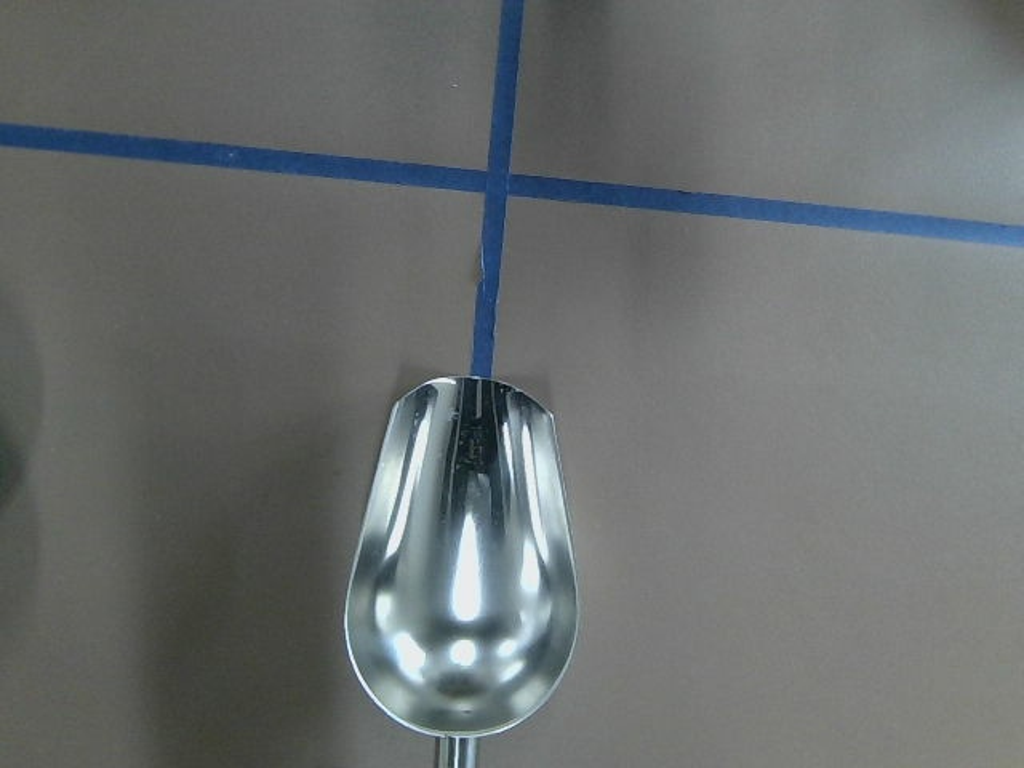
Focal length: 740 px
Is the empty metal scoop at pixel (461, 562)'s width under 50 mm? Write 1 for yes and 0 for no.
0
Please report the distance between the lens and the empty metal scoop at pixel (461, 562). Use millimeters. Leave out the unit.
316
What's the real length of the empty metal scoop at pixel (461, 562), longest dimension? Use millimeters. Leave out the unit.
154
